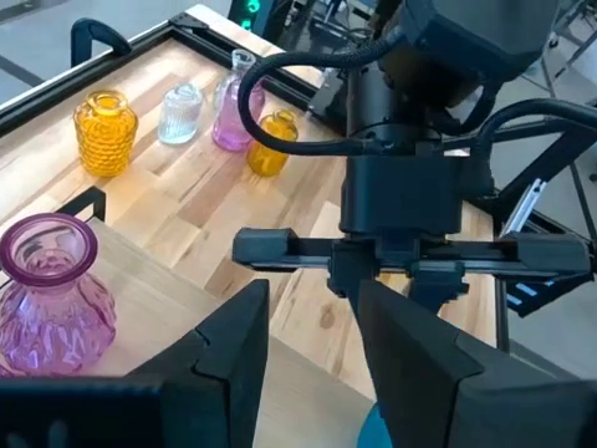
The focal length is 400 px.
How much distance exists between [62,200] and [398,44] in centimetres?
43.8

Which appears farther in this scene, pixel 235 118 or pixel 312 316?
pixel 235 118

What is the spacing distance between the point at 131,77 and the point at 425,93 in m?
0.596

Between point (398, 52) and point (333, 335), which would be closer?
point (398, 52)

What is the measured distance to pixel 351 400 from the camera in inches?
11.70

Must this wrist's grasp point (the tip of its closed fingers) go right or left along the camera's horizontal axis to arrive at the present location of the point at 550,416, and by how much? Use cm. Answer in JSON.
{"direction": "right", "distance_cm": 2.1}

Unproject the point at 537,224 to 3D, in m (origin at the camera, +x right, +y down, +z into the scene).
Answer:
(0.476, 0.001, 0.815)

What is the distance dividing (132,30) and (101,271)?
253.9cm

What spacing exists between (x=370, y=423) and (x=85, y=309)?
0.659ft

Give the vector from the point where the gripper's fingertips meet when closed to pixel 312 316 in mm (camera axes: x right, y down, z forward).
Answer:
(11, 96, 396)

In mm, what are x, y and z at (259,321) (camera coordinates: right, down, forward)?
(-8, 20, 81)

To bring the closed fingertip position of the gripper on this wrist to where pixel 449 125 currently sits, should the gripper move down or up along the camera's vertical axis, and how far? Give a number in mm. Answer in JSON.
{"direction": "up", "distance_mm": 73}

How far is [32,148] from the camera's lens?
1.639 ft

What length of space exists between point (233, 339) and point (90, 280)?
16.6cm

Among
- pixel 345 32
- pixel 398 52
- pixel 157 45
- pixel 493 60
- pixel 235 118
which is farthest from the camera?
pixel 345 32

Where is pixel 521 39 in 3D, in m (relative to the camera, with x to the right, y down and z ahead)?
(0.089, -0.073, 0.163)

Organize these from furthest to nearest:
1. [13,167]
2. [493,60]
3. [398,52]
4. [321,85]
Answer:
[321,85], [13,167], [398,52], [493,60]

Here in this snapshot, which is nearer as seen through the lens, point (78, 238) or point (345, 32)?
point (78, 238)

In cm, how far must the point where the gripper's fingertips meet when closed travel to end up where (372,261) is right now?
11.3

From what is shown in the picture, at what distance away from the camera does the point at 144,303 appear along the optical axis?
0.282 m

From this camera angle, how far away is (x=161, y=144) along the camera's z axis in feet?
1.936

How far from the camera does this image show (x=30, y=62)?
6.087ft

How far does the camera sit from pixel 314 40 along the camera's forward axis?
283.7cm

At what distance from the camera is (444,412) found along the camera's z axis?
0.210ft

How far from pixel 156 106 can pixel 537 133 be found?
62.8cm

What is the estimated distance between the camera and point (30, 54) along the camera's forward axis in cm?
189.5

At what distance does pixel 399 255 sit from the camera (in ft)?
0.691
